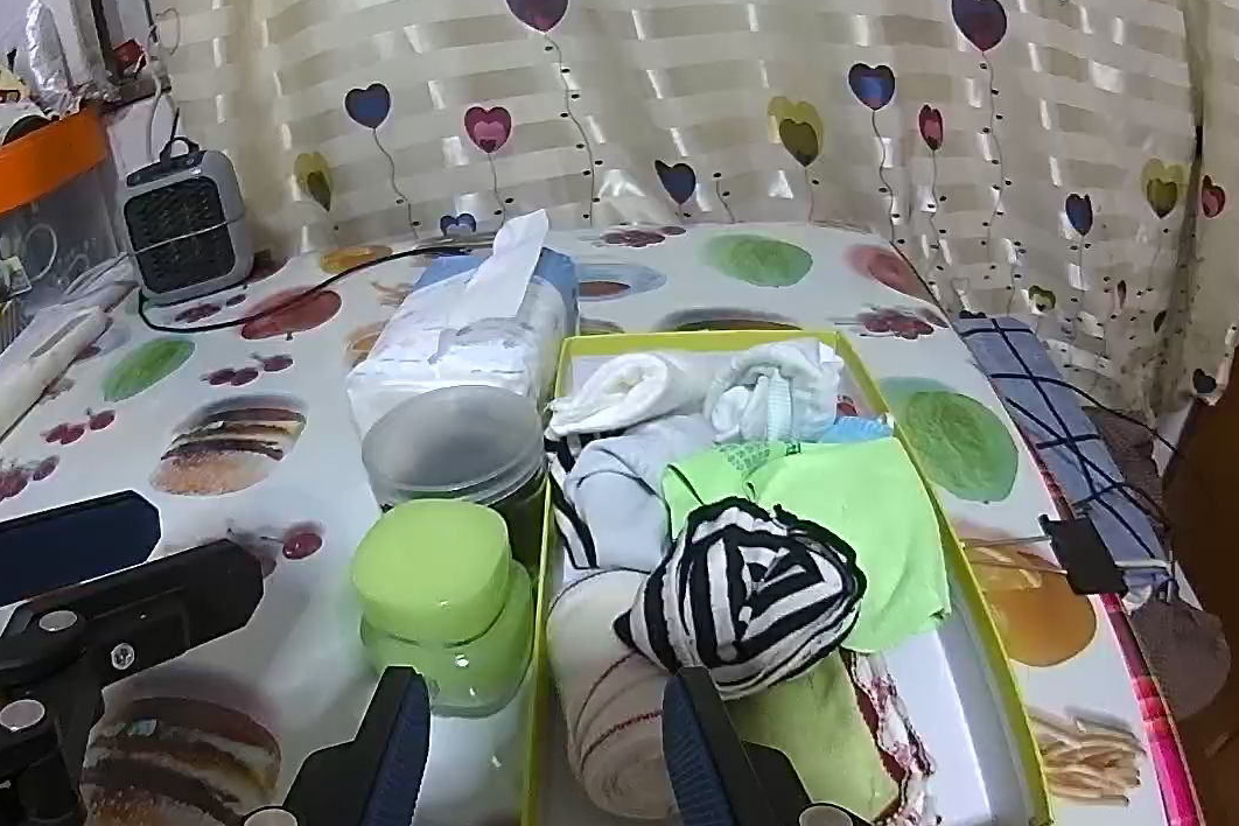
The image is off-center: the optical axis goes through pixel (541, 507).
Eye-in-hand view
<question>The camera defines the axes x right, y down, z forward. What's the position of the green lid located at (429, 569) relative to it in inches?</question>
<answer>[-1.3, 0.7, 8.5]</answer>
